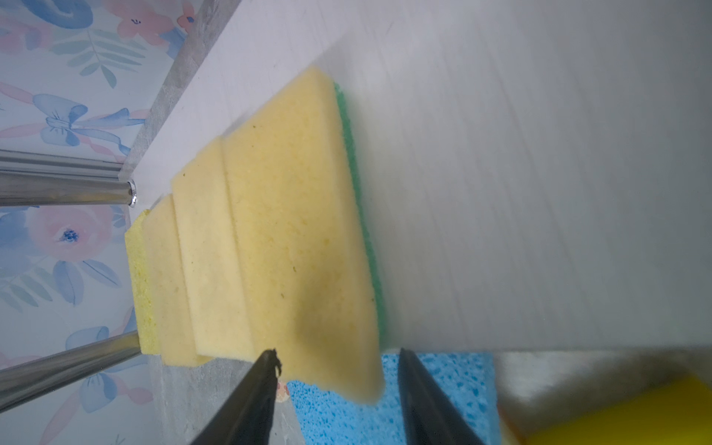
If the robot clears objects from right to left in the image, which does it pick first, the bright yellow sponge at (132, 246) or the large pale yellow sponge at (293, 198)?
The large pale yellow sponge.
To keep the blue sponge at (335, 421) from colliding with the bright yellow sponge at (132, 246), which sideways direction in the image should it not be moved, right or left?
Left.
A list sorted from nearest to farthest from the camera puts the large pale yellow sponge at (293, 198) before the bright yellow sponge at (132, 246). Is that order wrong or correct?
Correct.
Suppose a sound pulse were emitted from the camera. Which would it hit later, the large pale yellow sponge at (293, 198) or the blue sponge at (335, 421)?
The blue sponge.
